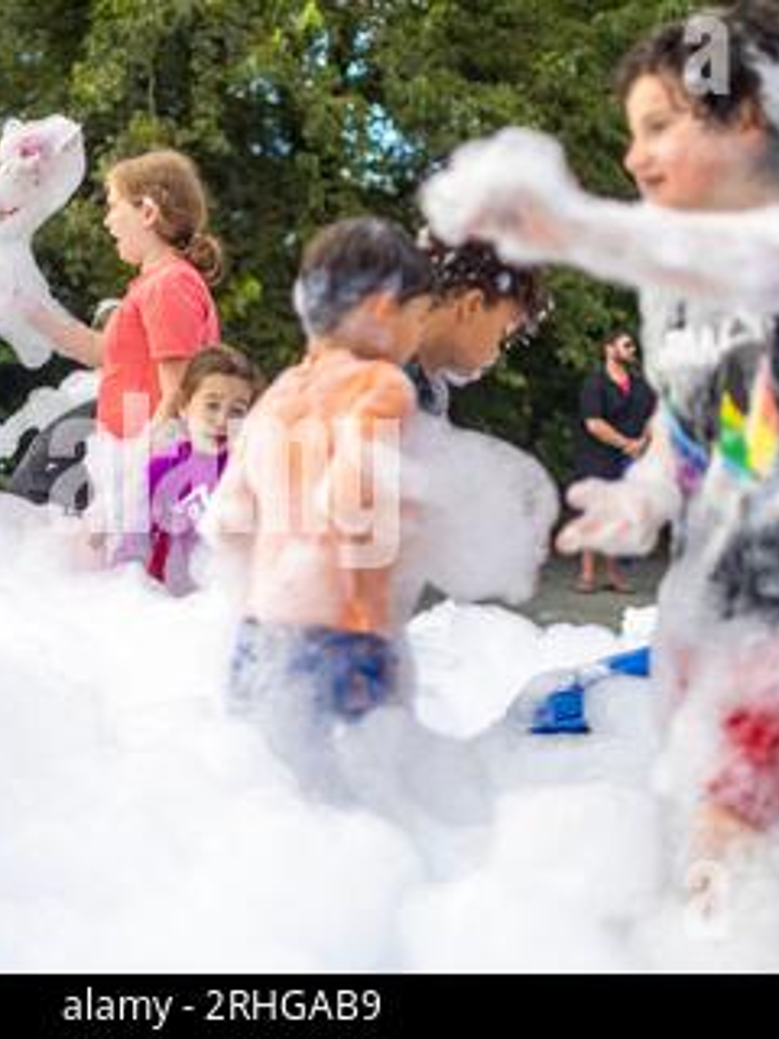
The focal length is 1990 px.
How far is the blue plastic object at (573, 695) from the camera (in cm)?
284.5
